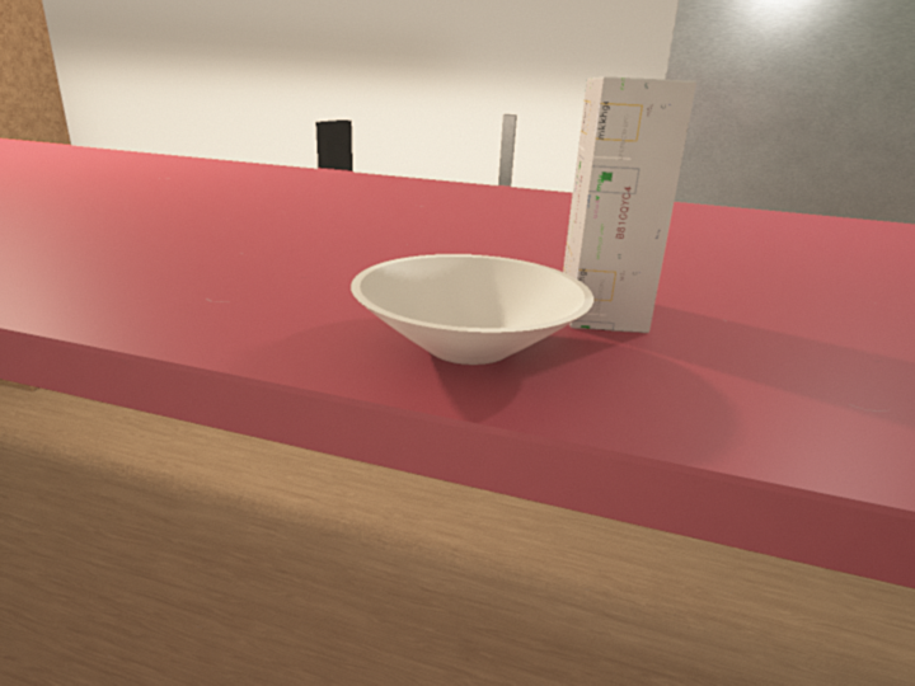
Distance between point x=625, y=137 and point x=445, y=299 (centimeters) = 12
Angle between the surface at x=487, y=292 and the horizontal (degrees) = 40
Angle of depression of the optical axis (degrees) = 23
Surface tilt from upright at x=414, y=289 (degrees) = 49
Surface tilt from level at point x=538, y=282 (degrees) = 43
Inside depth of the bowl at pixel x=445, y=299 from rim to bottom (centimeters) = 3
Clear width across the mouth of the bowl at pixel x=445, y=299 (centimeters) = 11
